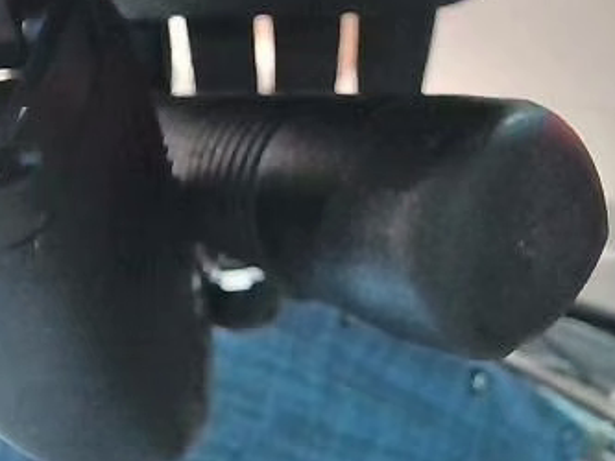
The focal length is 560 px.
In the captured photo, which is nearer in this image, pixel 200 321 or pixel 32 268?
pixel 32 268

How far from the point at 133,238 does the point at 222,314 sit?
0.04 metres

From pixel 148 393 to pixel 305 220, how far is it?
34 millimetres

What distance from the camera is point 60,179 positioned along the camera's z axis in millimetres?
58

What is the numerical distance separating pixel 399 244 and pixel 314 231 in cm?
1.3

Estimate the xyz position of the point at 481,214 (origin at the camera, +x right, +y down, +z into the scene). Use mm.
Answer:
(21, -2, 74)

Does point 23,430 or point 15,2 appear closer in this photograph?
point 15,2

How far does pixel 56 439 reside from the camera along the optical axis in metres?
0.08

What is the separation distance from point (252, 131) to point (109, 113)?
27 millimetres

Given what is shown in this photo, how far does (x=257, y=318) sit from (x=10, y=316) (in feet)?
0.16

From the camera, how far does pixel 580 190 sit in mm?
87

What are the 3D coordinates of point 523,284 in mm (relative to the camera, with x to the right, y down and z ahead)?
(28, 7, 79)

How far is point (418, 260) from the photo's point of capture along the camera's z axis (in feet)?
0.23

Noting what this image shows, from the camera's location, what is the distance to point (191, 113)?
0.302 feet

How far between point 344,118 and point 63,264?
0.147 ft

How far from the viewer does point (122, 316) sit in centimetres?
7.3

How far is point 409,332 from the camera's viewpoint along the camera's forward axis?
73mm

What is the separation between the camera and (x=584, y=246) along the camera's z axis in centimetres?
8.9

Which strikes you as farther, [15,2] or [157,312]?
[157,312]

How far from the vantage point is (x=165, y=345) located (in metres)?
0.08

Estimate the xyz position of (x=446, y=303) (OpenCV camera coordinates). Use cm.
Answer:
(1.6, 0.9, 7.0)
